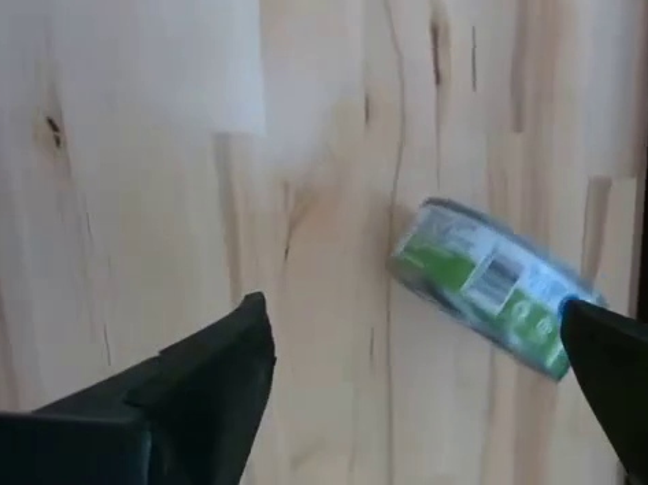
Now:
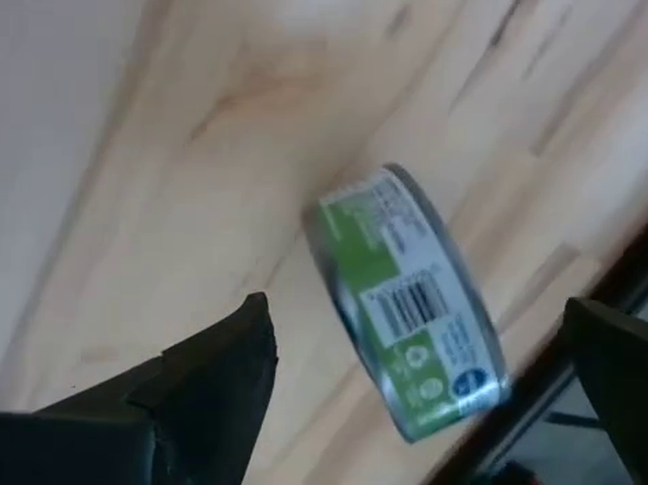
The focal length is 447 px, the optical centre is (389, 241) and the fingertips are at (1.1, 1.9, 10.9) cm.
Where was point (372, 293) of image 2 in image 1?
[467, 284]
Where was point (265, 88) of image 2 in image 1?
[310, 203]
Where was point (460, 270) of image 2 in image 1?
[516, 237]
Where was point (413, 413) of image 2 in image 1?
[541, 350]
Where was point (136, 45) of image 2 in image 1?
[224, 223]
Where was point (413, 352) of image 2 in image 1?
[518, 307]
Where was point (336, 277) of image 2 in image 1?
[437, 289]
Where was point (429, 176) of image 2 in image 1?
[455, 191]
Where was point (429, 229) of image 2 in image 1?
[478, 224]
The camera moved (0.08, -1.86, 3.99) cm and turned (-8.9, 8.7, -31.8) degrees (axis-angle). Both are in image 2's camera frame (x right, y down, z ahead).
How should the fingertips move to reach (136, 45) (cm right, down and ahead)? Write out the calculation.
Same point in image 1: (224, 223)
Lens distortion: small
With the camera's turn undone = (224, 223) rotated by (8.9, -8.7, 31.8) degrees = (197, 39)
Disparity in x = 197 − 136 = 61 px
Pixels from centre = 197 − 389 = -192 px
Depth = (focal length × move right − pixels from centre × move ahead) ÷ disparity = (447 × 0.08 − (-192) × 3.99) ÷ 61 = (35.76 − (-766.08)) ÷ 61 = 801.84 ÷ 61 = 13.1 cm
Right of the camera = (x − centre x) × depth ÷ focal length = (136 − 389) × 13.1 ÷ 447 = -7.4 cm
Down from the camera = (y − centre y) × depth ÷ focal length = (45 − 241) × 13.1 ÷ 447 = -5.7 cm
From the fingertips = (right, down, depth) − fingertips = (-7.4, -5.7, 13.1) − (1.1, 1.9, 10.9) = (-8.5, -7.6, 2.2) cm
Between the fingers? no
